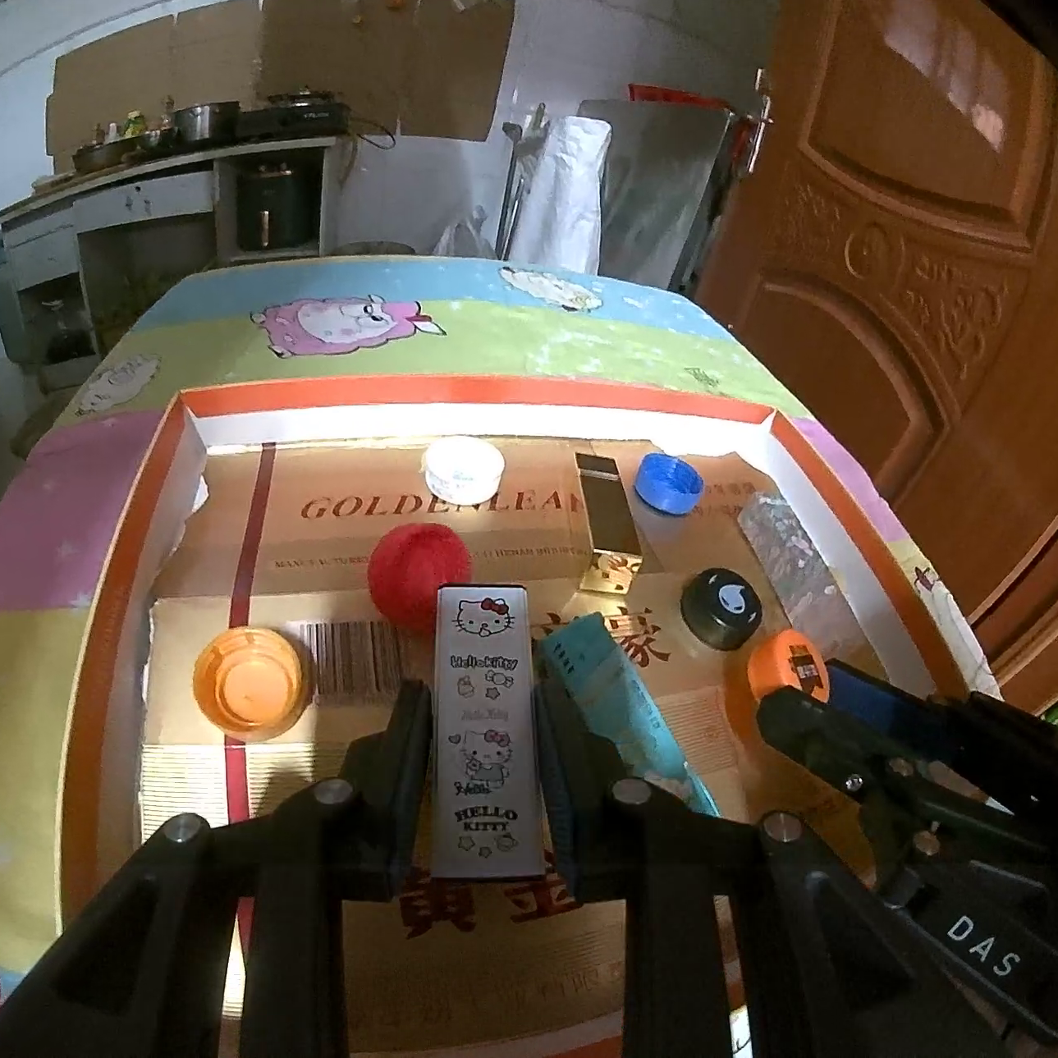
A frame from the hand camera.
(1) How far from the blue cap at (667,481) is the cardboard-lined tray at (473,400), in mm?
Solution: 92
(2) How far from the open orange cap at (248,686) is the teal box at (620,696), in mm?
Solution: 101
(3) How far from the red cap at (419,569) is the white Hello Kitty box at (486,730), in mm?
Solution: 48
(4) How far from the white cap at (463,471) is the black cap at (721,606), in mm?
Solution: 107
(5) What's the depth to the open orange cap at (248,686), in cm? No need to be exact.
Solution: 12
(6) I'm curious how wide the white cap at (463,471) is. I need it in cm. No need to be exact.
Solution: 3
